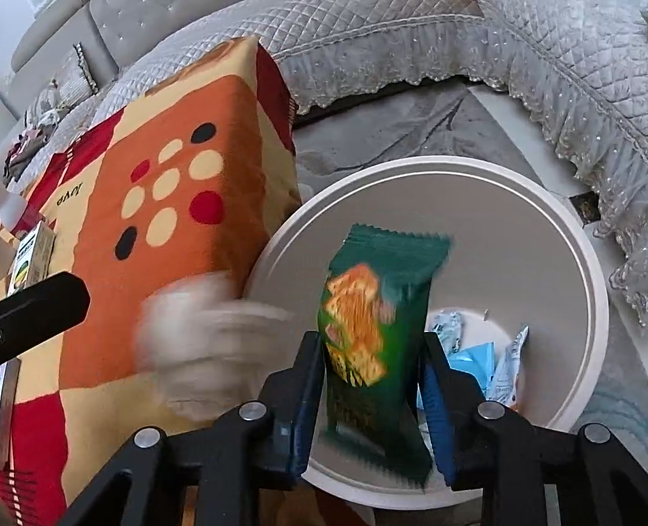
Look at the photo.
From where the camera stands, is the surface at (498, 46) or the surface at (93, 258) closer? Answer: The surface at (93, 258)
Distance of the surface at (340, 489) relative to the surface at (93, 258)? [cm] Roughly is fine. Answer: ~27 centimetres
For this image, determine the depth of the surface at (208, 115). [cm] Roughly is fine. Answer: ~32 centimetres
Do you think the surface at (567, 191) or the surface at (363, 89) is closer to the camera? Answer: The surface at (567, 191)
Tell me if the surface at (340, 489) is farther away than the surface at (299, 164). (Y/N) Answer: N
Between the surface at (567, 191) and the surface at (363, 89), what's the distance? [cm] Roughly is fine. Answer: ~64 centimetres
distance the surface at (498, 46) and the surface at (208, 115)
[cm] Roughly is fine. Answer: ~84 centimetres
